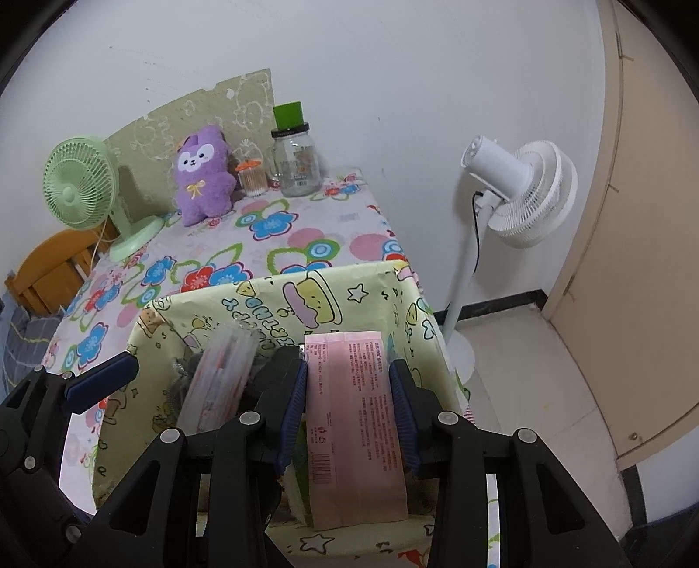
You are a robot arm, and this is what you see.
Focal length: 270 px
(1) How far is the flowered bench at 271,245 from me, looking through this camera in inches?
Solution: 14.8 inches
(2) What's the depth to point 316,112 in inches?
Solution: 19.3 inches
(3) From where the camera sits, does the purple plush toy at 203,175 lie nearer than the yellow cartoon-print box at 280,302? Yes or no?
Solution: no
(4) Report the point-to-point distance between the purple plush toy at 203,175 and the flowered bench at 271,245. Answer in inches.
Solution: 9.9 inches
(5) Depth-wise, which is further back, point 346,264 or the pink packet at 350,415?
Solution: point 346,264
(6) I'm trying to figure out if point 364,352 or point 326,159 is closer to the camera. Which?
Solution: point 364,352
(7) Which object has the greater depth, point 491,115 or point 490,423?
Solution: point 490,423
